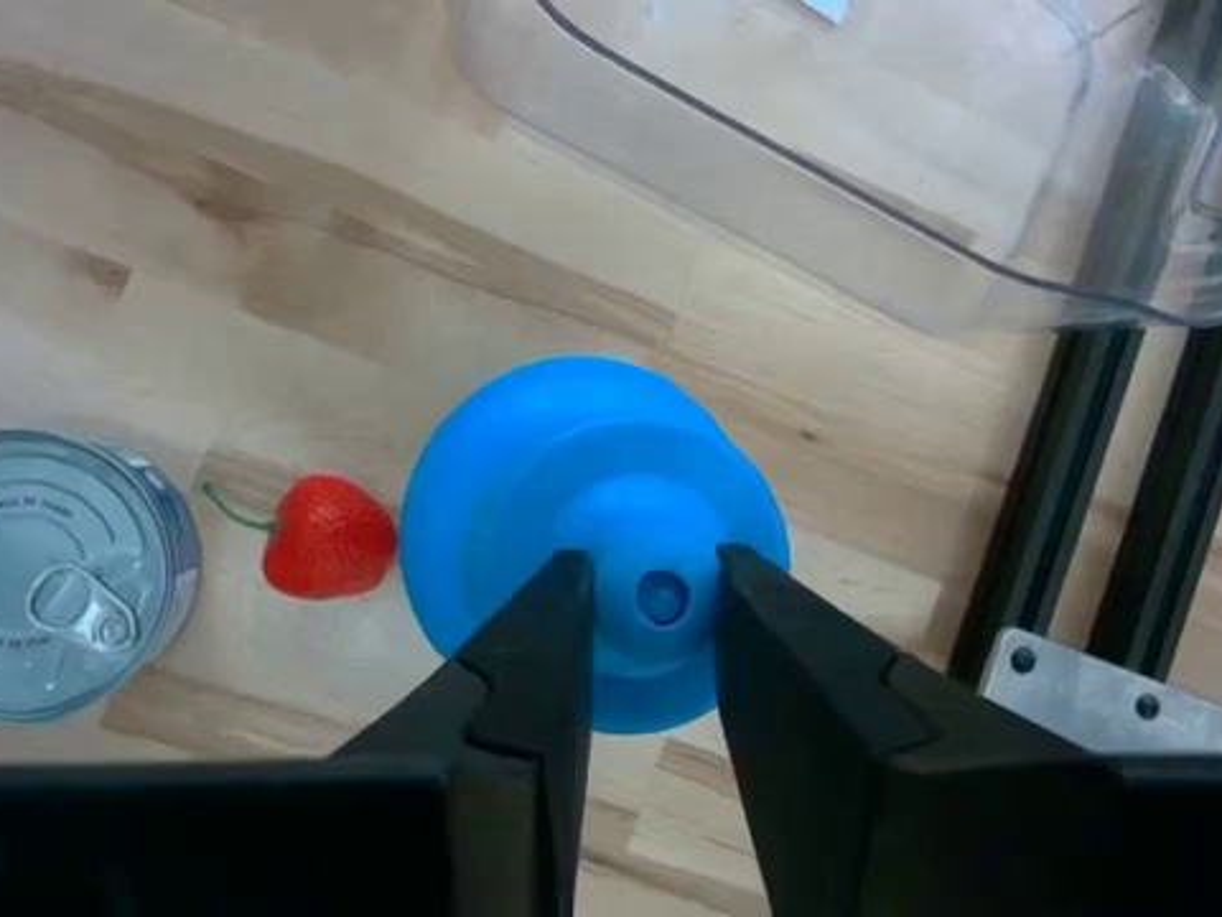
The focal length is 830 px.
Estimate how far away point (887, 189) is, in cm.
31.3
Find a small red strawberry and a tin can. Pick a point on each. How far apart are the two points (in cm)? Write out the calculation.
Small red strawberry: at (327, 536), depth ≈ 25.3 cm
Tin can: at (24, 569), depth ≈ 23.9 cm
Offset in the image plane ≈ 8.5 cm
Depth offset = 25.3 − 23.9 = 1.4 cm
Straight-line distance = √(offset in the image plane² + depth offset²) = √(8.5² + 1.4²) = 8.6 cm
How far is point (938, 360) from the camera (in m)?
0.316
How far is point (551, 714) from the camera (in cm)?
6.5
